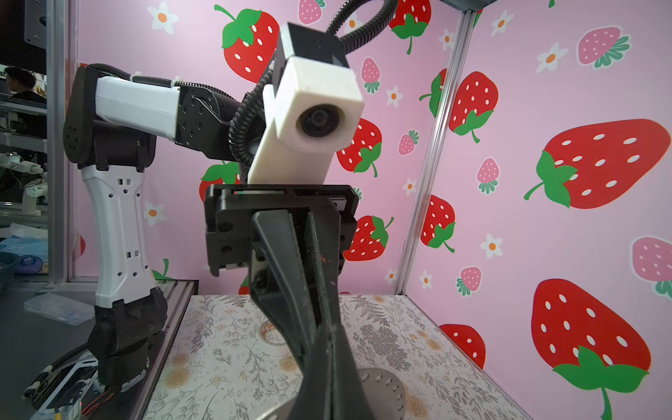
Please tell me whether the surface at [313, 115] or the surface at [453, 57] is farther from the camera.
surface at [453, 57]

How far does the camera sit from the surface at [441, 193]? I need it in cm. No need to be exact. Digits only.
83

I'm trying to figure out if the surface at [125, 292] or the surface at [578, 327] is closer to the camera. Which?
surface at [125, 292]

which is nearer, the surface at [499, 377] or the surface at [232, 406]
surface at [232, 406]

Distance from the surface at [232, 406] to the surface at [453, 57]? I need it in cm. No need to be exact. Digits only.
106

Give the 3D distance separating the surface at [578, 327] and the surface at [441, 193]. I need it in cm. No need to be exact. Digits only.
46

